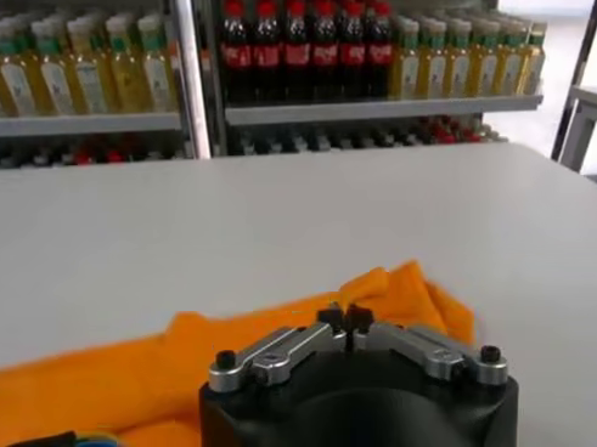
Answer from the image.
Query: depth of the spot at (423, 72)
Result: Roughly 103.6 cm from the viewpoint.
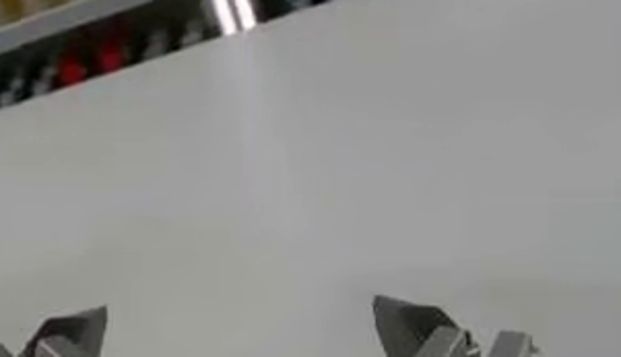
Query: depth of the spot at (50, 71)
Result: Roughly 126.1 cm from the viewpoint.
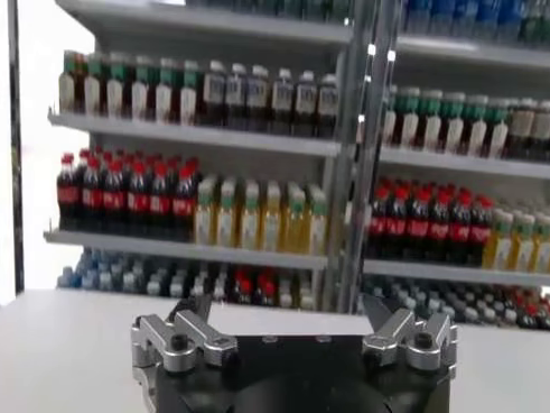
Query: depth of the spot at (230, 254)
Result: Roughly 114.8 cm from the viewpoint.
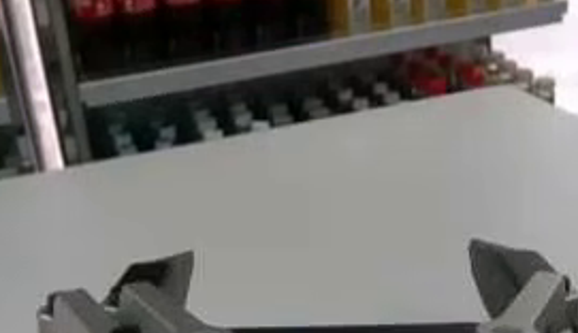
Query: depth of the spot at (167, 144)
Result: Roughly 125.8 cm from the viewpoint.
